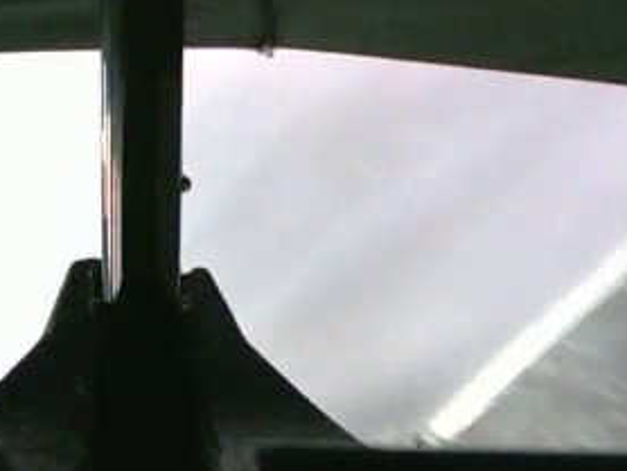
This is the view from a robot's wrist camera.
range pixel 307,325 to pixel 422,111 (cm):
19.8
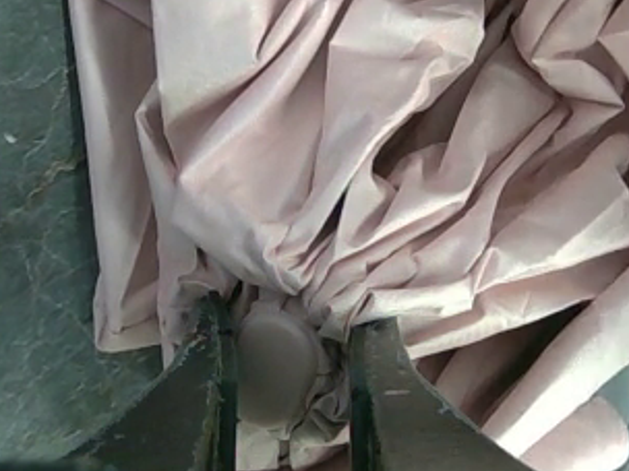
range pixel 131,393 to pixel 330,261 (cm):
6.7
